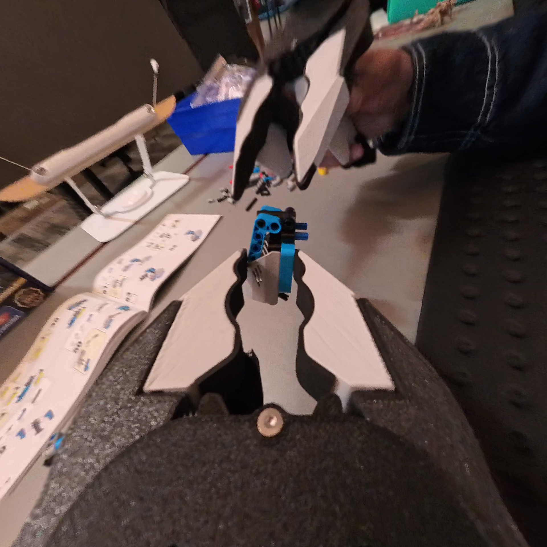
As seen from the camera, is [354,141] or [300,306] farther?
[354,141]

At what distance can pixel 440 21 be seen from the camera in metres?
0.725

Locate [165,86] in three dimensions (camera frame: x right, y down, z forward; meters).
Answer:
(-0.194, -0.337, 0.414)

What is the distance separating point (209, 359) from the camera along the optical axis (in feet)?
0.227

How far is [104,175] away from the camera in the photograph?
9.768ft

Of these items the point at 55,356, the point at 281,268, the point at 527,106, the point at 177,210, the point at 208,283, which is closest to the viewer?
the point at 208,283

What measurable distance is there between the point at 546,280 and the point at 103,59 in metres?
0.603

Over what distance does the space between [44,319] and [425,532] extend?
462 mm

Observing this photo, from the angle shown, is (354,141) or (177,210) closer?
(354,141)

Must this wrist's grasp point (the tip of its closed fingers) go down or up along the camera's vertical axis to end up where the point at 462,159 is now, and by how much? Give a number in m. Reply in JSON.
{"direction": "up", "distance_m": 0.121}

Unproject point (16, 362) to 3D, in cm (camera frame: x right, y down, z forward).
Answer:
(-32.5, 11.2, 29.0)

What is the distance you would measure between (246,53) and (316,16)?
1.562 m

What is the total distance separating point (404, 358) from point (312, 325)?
0.030 m

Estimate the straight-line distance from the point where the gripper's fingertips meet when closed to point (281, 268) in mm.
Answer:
21

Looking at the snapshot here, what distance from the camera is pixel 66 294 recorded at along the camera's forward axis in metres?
0.358

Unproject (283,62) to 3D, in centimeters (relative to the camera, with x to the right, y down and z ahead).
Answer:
(0.7, -16.0, 17.3)

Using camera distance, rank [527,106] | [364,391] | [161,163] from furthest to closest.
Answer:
[161,163] > [527,106] > [364,391]

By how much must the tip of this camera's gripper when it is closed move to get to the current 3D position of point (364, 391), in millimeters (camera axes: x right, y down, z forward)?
(25, 46, -90)

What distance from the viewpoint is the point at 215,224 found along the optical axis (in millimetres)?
363

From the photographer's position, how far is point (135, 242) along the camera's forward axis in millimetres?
400

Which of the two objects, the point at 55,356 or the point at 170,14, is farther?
the point at 170,14

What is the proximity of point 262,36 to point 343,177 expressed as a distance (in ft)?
14.553

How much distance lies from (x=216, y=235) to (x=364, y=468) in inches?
13.00

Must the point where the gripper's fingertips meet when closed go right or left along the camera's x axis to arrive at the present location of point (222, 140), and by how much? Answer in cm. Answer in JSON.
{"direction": "left", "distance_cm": 11.5}

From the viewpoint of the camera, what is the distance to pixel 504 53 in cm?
19.4

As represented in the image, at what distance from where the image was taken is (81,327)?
26.7 cm

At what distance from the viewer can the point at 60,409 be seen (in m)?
0.223
